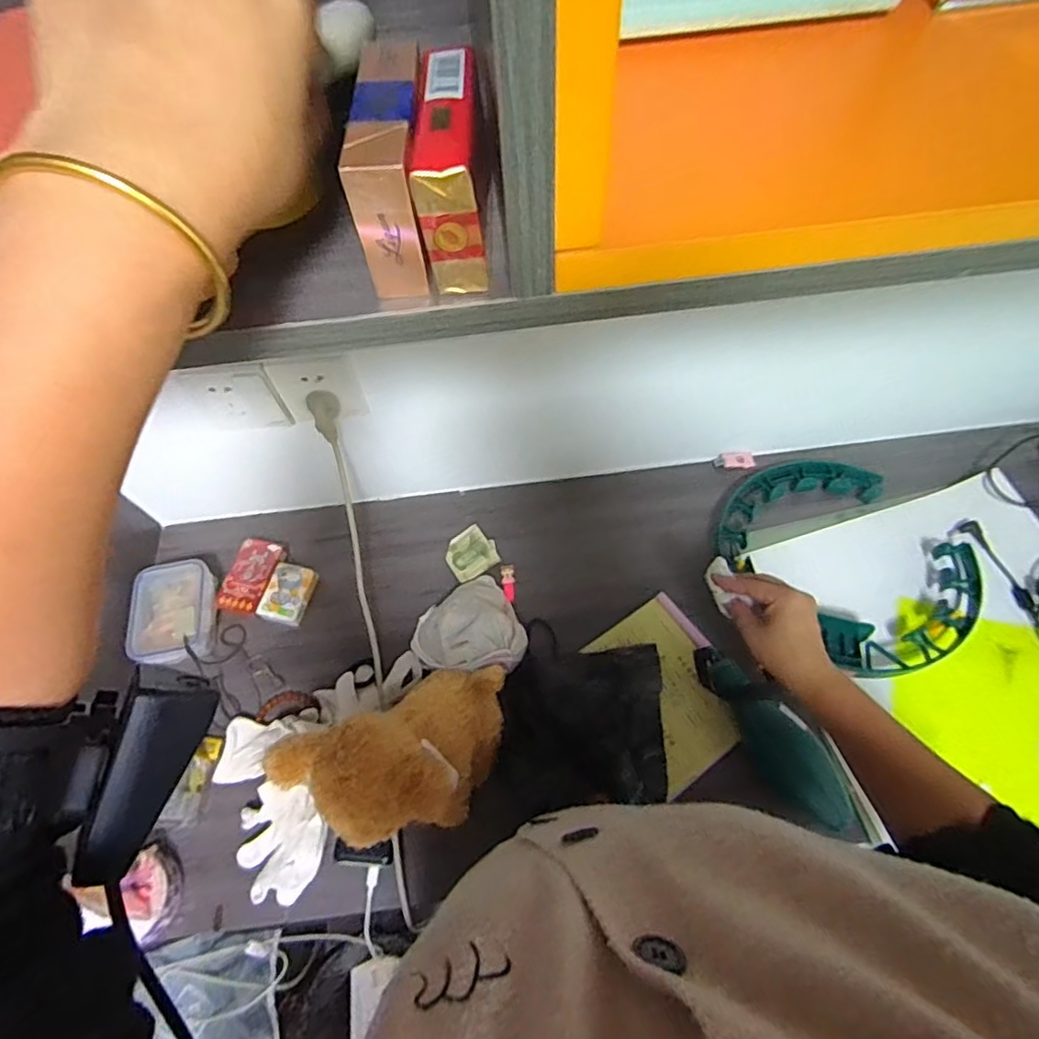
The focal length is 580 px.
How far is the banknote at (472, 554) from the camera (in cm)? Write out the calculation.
Edge pixels: (450, 570), (494, 540)
Physical span ≈ 7.3 cm
Apparent span = sqrt((494 - 450)^2 + (570 - 540)^2) = 53 px
Depth = focal length * physical span / apparent span = 580 * 7.3 / 53 = 79.9 cm
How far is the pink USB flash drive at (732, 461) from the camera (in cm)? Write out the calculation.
Edge pixels: (714, 462), (754, 460)
Physical span ≈ 5.9 cm
Apparent span = sqrt((754 - 714)^2 + (462 - 460)^2) = 40 px
Depth = focal length * physical span / apparent span = 580 * 5.9 / 40 = 85.5 cm
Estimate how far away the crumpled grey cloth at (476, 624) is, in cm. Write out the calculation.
Edge pixels: (410, 642), (528, 642)
Physical span ≈ 14.6 cm
Apparent span = 528 - 410 = 118 px
Depth = focal length * physical span / apparent span = 580 * 14.6 / 118 = 71.8 cm
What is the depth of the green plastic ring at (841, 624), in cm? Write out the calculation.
Edge pixels: (754, 471), (956, 648)
Physical span ≈ 34.4 cm
Apparent span = sqrt((956 - 754)^2 + (648 - 471)^2) = 269 px
Depth = focal length * physical span / apparent span = 580 * 34.4 / 269 = 74.2 cm
